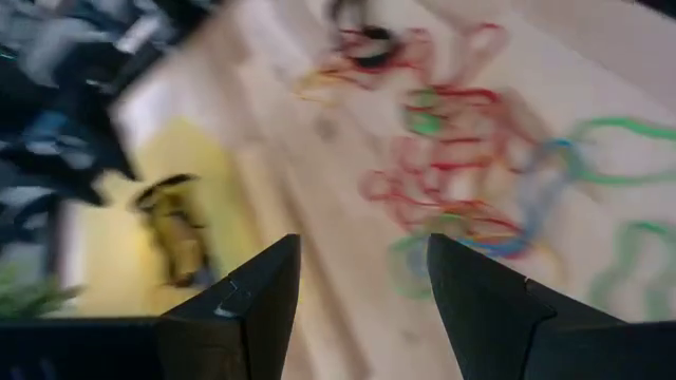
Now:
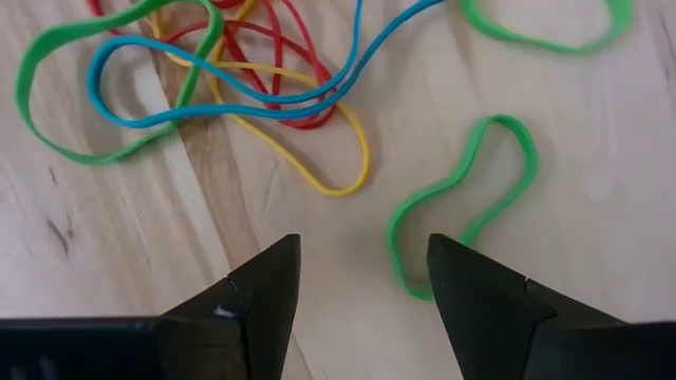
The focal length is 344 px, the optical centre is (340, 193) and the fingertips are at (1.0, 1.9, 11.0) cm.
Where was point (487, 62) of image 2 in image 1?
[613, 198]
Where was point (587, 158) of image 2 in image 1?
out of view
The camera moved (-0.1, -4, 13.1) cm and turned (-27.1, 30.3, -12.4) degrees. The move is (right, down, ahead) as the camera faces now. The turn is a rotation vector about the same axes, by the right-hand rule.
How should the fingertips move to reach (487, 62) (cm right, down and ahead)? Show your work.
In image 1: (613, 198)
Lens distortion: small
Corrected for the turn = (613, 198) rotated by (27.1, -30.3, 12.4) degrees = (407, 74)
Disparity in x = 407 - 487 = -80 px
Pixels from centre = 407 - 340 = 67 px
Depth = (focal length * move right - pixels from centre * move ahead) / disparity = (344 * (-0.1) - 67 * 13.1) / (-80) = (-34.4 - 877.7) / (-80) = -912.1 / (-80) = 11.4 cm
Right of the camera = (x - centre x) * depth / focal length = (487 - 340) * 11.4 / 344 = 4.9 cm
Down from the camera = (y - centre y) * depth / focal length = (62 - 193) * 11.4 / 344 = -4.3 cm
Offset = (right, down, depth) - fingertips = (4.9, -4.3, 11.4) - (1.0, 1.9, 11.0) = (3.9, -6.2, 0.4) cm
Between the fingers? no
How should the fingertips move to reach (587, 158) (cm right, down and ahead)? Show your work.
In image 1: out of view, so can't triangulate
Depth by eye: about 12.5 cm
Right of the camera = (x - centre x) * depth / focal length = (587 - 340) * 12.5 / 344 = 9.0 cm
Down from the camera = (y - centre y) * depth / focal length = (158 - 193) * 12.5 / 344 = -1.3 cm
Offset = (right, down, depth) - fingertips = (9.0, -1.3, 12.5) - (1.0, 1.9, 11.0) = (8.0, -3.2, 1.5) cm
Between the fingers? no
